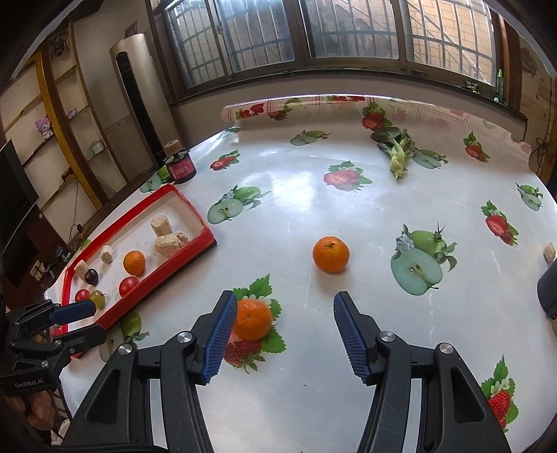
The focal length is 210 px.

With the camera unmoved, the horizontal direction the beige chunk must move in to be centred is right.
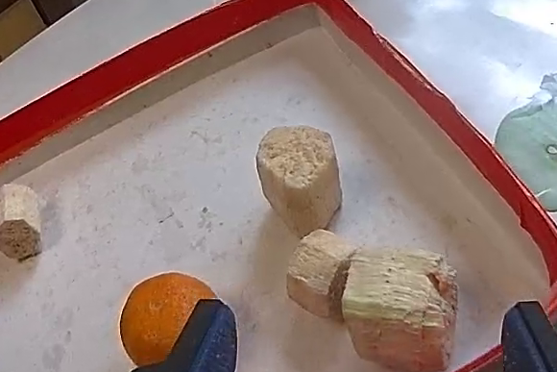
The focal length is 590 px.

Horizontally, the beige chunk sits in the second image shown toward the right.
